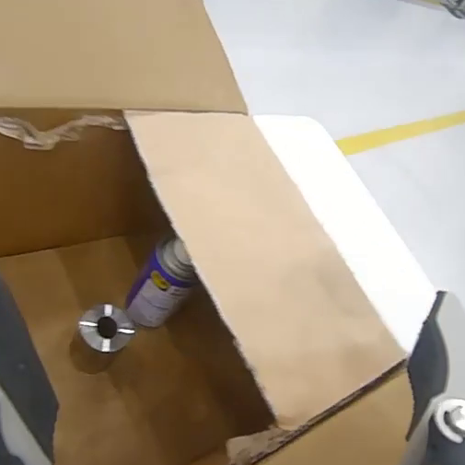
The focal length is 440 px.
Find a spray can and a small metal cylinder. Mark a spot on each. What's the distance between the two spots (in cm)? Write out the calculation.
Spray can: pixel (166, 281), depth ≈ 34.4 cm
Small metal cylinder: pixel (105, 331), depth ≈ 34.4 cm
Offset in the image plane ≈ 6.2 cm
Depth offset = 34.4 - 34.4 = 0.0 cm
Total distance = sqrt(offset in the image plane^2 + depth offset^2) = sqrt(6.2^2 + 0.0^2) = 6.2 cm
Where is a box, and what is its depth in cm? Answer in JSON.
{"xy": [31, 111], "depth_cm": 26.5}
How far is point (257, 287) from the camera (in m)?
0.291
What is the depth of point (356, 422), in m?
0.252
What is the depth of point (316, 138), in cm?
72.1
